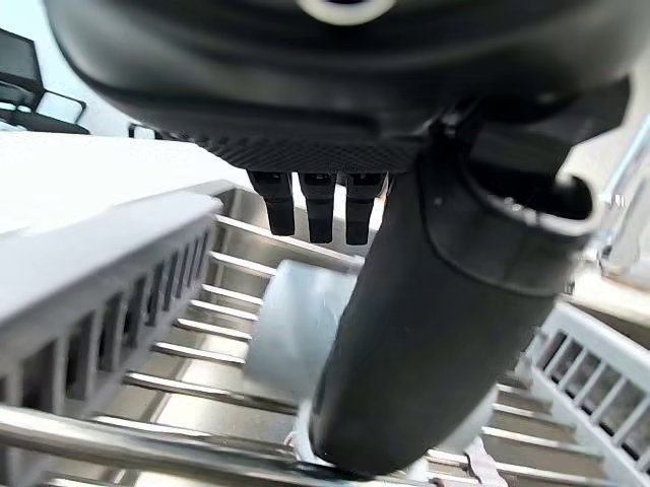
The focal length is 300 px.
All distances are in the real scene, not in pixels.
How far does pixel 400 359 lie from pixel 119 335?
0.339 feet

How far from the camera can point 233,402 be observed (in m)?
0.138

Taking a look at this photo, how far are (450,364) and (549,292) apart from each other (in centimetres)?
2.3

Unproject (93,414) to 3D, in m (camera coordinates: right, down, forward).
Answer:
(-0.083, 0.053, 0.100)

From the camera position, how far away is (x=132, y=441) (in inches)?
2.75

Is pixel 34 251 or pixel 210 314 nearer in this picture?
pixel 34 251

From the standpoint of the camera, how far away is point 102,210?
118 millimetres

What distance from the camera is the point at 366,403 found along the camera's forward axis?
75 mm

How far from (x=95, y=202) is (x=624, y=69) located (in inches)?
8.92

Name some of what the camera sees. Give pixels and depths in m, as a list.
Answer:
- cup (295, 331): 0.143 m

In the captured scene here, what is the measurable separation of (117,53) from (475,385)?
8.5 cm

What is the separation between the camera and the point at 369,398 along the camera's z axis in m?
0.074

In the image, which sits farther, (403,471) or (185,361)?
(185,361)

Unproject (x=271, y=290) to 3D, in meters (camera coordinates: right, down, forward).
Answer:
(-0.034, 0.016, 0.149)

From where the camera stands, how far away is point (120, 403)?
0.399 feet

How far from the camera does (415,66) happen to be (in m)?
0.041

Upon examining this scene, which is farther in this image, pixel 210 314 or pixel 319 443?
pixel 210 314

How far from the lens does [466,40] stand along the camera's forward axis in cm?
3.8
